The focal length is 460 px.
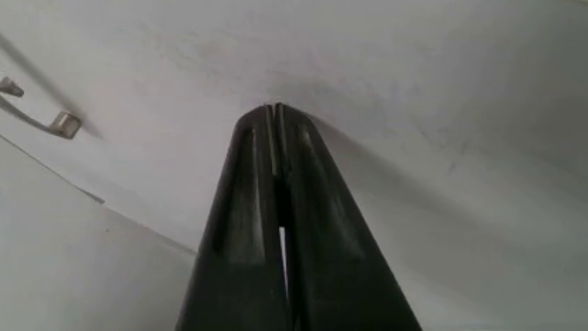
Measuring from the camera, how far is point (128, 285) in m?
0.895

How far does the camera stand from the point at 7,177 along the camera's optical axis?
0.960 meters

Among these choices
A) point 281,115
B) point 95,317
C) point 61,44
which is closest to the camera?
point 281,115

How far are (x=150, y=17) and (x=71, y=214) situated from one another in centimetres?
92.1

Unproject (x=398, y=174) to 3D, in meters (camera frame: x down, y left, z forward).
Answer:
(0.003, -0.033, 0.154)

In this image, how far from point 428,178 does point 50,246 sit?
37.45 inches

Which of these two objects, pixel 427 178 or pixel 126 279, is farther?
pixel 126 279

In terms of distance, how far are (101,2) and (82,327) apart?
0.898 metres

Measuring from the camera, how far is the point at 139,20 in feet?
0.431

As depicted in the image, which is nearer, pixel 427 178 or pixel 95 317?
pixel 427 178

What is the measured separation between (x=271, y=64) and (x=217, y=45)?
1.7 centimetres

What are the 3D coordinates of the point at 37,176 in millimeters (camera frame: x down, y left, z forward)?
(23, 549, 951)

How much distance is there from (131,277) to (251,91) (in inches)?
33.52

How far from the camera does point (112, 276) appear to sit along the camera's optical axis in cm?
89.9

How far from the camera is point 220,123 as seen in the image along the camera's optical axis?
0.585ft

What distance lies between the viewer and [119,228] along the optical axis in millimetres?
922

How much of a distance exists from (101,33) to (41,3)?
2.3 cm

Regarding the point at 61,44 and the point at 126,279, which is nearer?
the point at 61,44

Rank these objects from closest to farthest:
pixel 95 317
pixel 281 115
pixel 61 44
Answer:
pixel 281 115 → pixel 61 44 → pixel 95 317

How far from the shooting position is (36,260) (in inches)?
35.81

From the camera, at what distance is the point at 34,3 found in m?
0.150

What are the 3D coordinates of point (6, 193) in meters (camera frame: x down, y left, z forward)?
(0.060, 0.619, 0.950)

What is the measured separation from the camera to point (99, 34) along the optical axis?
0.151 metres
